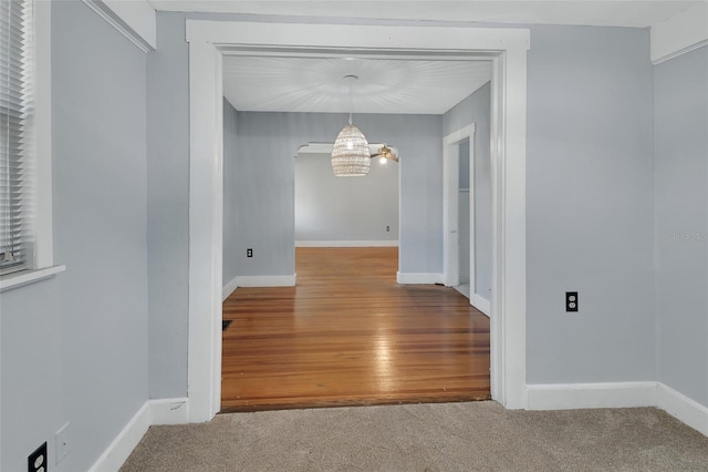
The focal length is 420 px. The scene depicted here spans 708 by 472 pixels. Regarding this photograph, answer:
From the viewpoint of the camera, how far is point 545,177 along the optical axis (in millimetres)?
2307

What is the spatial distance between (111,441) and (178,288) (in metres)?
0.72

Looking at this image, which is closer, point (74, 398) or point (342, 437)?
point (74, 398)

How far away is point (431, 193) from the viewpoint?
6.04m

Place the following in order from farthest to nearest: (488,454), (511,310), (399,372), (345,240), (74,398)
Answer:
1. (345,240)
2. (399,372)
3. (511,310)
4. (488,454)
5. (74,398)

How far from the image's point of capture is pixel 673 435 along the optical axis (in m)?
2.05

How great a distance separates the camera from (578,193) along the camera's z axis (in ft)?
7.63

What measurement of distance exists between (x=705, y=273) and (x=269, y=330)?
3.14m

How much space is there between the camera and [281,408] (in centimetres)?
232

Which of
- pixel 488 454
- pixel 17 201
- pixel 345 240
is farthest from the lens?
pixel 345 240

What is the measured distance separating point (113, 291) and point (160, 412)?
77 cm

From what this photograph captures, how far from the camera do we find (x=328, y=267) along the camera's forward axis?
25.5 feet

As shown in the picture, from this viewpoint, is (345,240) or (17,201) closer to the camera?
(17,201)

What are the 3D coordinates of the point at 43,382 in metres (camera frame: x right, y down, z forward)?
(-0.98, 0.46, 1.32)

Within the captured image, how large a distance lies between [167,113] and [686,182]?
2705mm

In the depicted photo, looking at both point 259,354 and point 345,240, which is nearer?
point 259,354

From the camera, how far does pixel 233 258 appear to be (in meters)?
5.54

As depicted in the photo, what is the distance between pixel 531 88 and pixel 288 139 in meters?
3.96

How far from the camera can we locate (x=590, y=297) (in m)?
2.34

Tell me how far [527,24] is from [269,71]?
2371mm

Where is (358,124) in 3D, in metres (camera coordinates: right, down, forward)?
(0.07, -1.53, 5.77)

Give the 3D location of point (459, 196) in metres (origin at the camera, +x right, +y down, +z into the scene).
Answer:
(1.60, -0.60, 6.34)

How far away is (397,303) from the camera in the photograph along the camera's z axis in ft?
16.1
